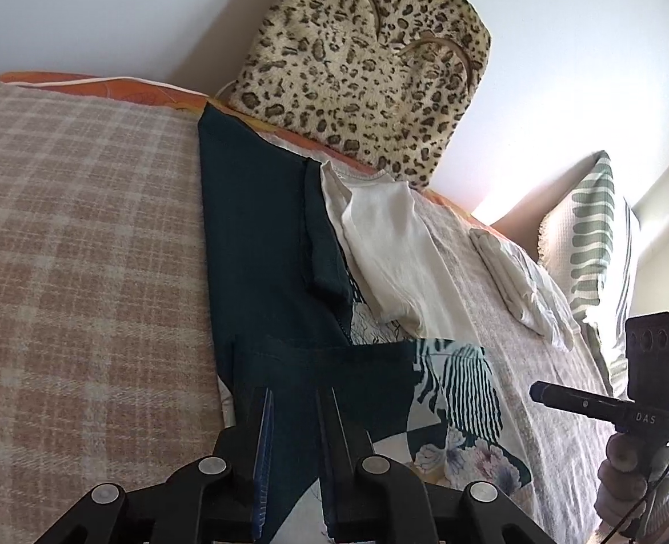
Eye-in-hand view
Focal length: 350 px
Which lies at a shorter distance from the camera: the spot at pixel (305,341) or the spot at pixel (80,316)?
spot at pixel (80,316)
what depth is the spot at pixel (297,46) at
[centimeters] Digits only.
42.2
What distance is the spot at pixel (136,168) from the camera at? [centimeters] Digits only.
25.6
